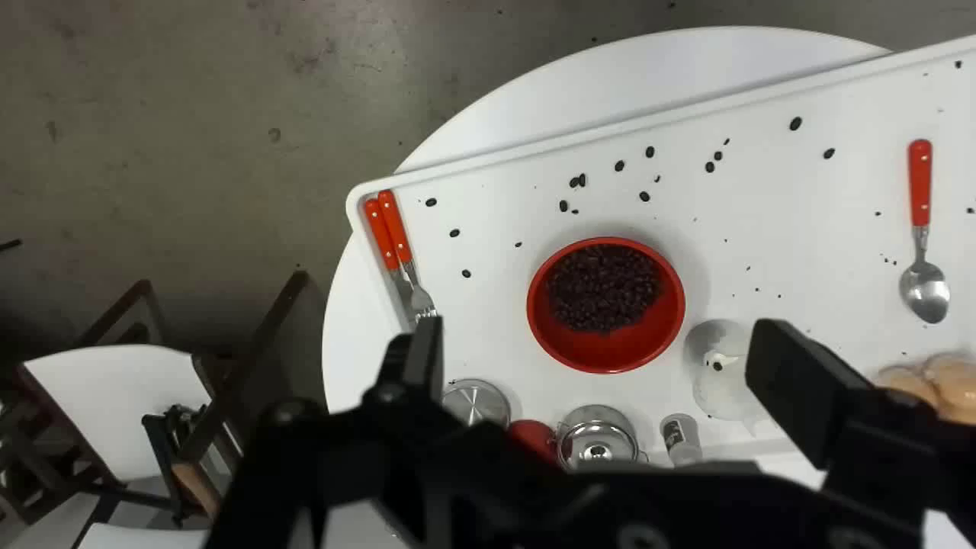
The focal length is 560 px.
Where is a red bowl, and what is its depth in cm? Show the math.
Pixel: (619, 347)
Opposite edges: (527, 305), (685, 305)
Size in pixels = 685 - 527 = 158 px
Real size ~ 16.9 cm
Distance from the camera = focal length * real size / size in pixels = 560 * 16.9 / 158 = 59.9 cm
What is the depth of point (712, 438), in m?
0.72
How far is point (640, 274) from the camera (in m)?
0.62
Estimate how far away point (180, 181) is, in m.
1.56
